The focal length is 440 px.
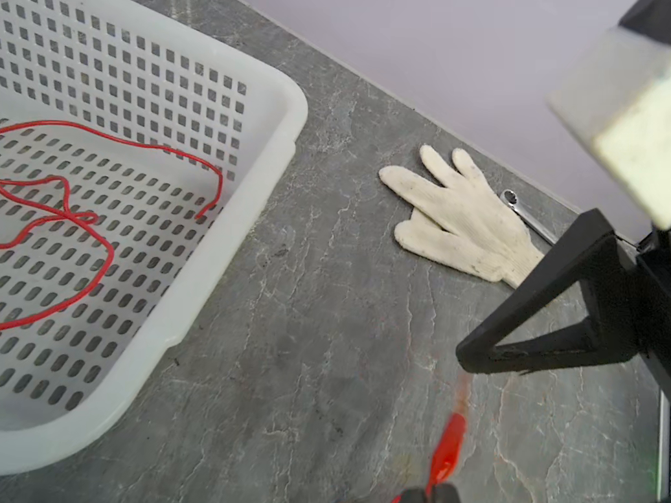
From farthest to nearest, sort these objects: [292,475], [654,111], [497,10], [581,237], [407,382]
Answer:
1. [497,10]
2. [407,382]
3. [292,475]
4. [581,237]
5. [654,111]

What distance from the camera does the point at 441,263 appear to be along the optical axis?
0.394 metres

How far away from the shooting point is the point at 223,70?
0.335 m

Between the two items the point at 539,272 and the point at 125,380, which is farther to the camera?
the point at 125,380

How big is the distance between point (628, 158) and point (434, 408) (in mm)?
277

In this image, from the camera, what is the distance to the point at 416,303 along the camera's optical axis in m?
0.365

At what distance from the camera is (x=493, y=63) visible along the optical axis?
19.83 inches

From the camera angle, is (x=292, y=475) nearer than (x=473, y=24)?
Yes

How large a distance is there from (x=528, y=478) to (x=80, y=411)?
0.906 ft

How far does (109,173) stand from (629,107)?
0.382 meters

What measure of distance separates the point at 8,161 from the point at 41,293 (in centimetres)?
11.3

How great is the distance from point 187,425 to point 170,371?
0.118ft

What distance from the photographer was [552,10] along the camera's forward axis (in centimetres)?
44.0

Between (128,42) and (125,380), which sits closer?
(125,380)

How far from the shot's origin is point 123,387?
191 mm

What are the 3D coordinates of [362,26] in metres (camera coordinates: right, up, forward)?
(0.040, 0.269, 0.571)

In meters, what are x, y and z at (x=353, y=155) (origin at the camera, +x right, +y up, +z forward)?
(0.024, 0.092, 0.457)

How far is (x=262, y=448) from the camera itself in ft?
0.932

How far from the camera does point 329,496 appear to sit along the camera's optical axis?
27.3 centimetres

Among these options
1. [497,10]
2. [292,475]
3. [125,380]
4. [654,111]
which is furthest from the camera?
[497,10]

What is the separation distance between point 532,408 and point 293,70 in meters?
0.415

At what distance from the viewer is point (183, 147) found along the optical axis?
378mm

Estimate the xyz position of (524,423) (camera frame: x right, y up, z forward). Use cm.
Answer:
(15.0, -12.7, 31.8)
